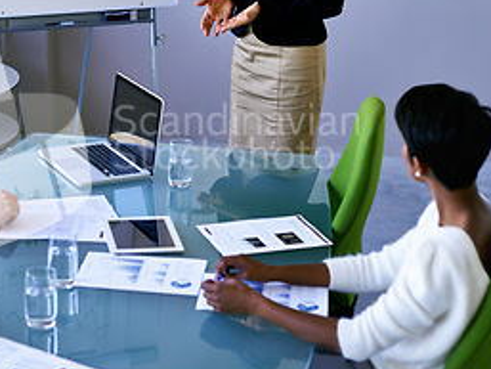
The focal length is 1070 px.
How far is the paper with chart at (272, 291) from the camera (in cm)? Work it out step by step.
Endpoints: (199, 291), (328, 297)
True size ≈ 27.7 cm
Apparent size = √((328 − 199)² + (297 − 291)²) = 129 px
Distance = focal length × true size / apparent size = 1070 × 27.7 / 129 = 229.8 cm
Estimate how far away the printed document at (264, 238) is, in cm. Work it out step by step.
Endpoints: (196, 227), (331, 244)
True size ≈ 32.9 cm
Apparent size = √((331 − 196)² + (244 − 227)²) = 136 px
Distance = focal length × true size / apparent size = 1070 × 32.9 / 136 = 258.8 cm
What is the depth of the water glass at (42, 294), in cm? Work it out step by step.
Endpoints: (40, 266), (41, 330)
True size ≈ 12.7 cm
Apparent size = √((41 − 40)² + (330 − 266)²) = 64 px
Distance = focal length × true size / apparent size = 1070 × 12.7 / 64 = 212.3 cm
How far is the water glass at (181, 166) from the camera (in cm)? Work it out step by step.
Endpoints: (181, 137), (180, 188)
True size ≈ 13.9 cm
Apparent size = √((181 − 180)² + (188 − 137)²) = 51 px
Distance = focal length × true size / apparent size = 1070 × 13.9 / 51 = 291.6 cm
